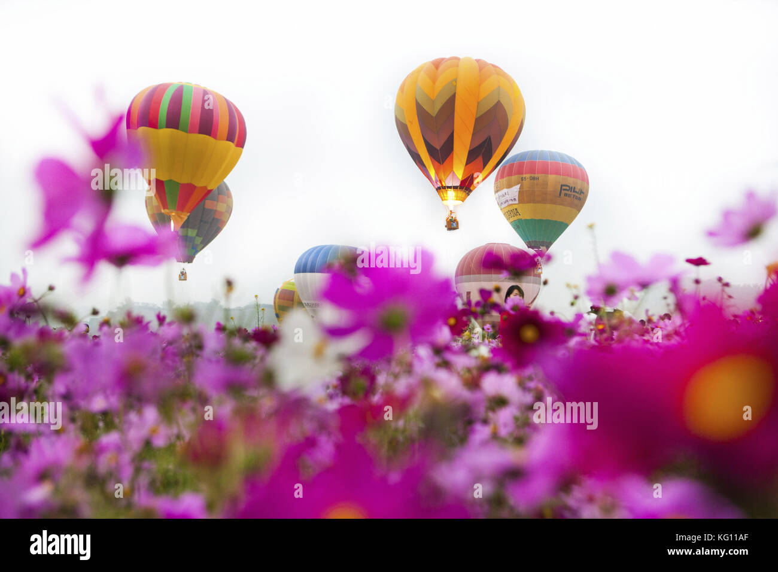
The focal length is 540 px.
the white cosmos flower seen at <308, 352> aperture needed (inches): 2.4
the blurred pink flower seen at <391, 306> longest dimension (inches): 3.2
camera range to the blurred pink flower seen at <391, 306> (inches): 13.5
